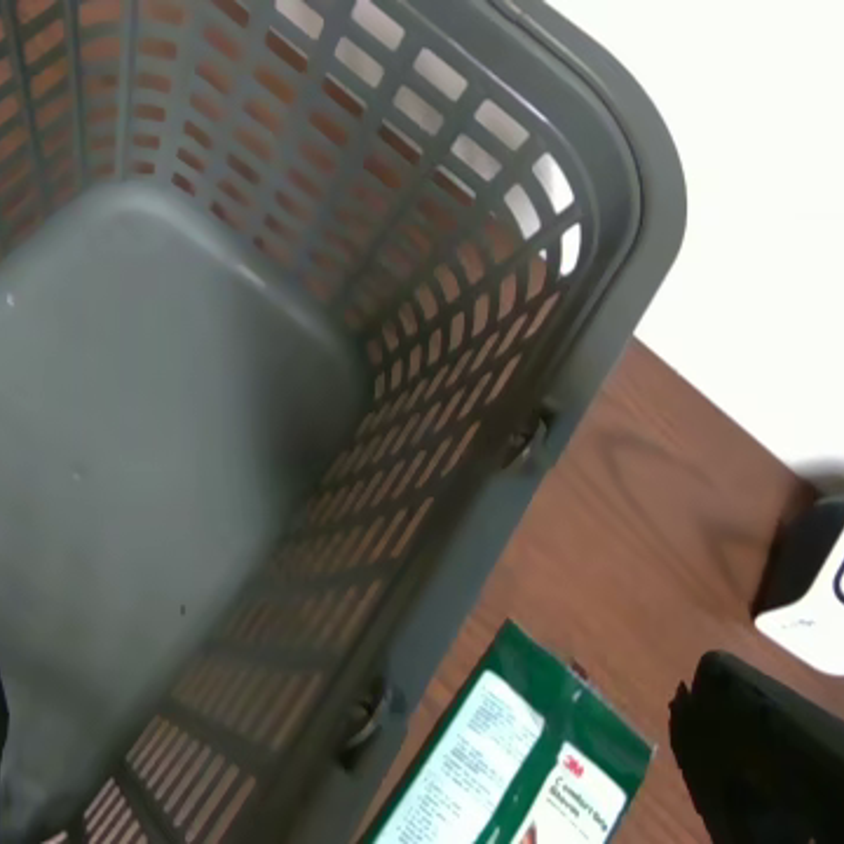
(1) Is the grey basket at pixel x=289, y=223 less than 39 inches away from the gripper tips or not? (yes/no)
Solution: yes
